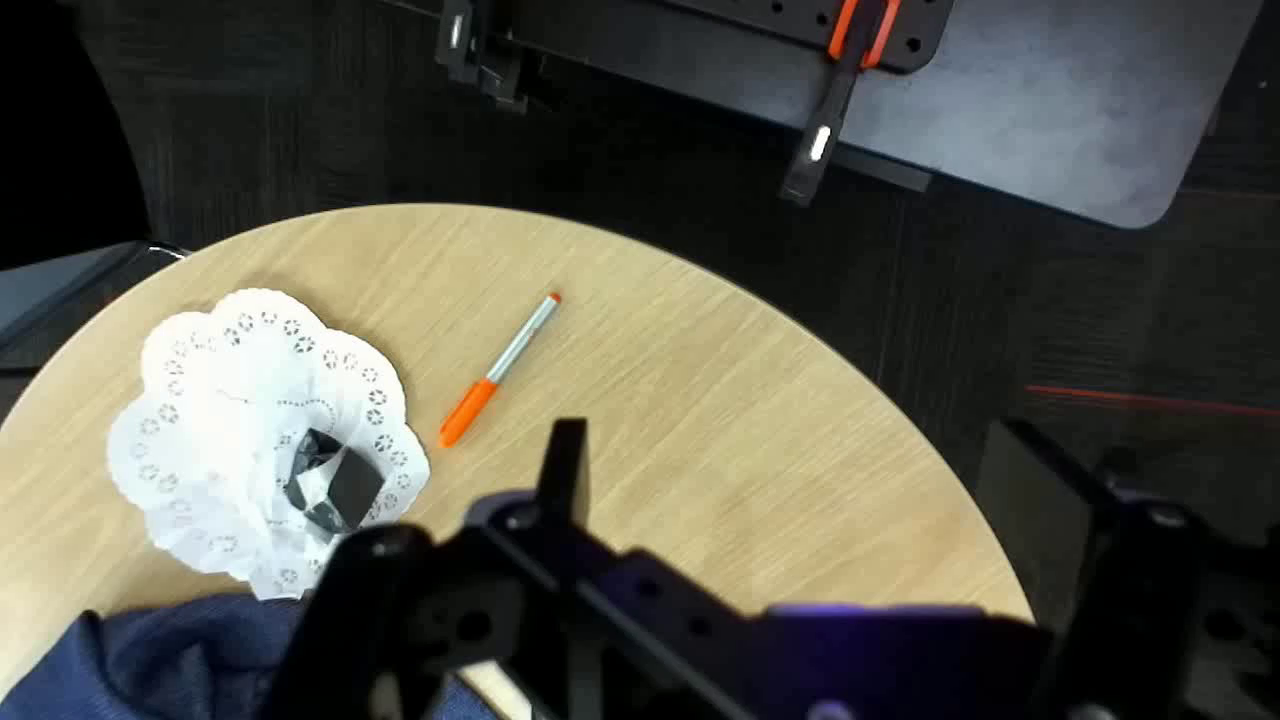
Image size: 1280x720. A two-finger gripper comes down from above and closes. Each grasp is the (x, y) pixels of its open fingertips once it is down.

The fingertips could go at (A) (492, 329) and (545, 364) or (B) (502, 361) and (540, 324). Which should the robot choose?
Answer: A

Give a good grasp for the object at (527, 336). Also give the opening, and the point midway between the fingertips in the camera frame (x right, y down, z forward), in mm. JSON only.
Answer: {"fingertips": [[498, 337], [532, 366]], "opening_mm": 31, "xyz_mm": [-90, -8, 506]}

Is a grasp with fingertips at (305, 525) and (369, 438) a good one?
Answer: Yes

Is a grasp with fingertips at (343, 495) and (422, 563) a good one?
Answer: No

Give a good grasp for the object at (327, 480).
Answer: [[284, 509], [379, 446]]

